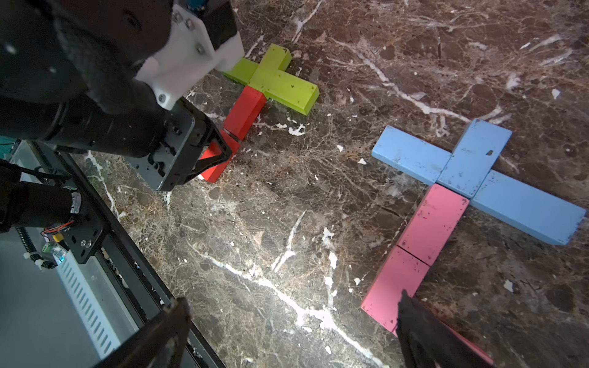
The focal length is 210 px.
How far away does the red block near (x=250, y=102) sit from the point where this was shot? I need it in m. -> ~0.263 m
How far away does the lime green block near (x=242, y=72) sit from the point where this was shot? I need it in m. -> ~0.278 m
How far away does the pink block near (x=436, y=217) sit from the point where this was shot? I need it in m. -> ~0.175 m
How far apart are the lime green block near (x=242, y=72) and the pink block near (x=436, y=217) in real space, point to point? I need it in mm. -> ~274 mm
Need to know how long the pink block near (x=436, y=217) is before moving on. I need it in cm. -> ~6.0 cm
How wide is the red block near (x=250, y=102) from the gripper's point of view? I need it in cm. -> ~3.4 cm
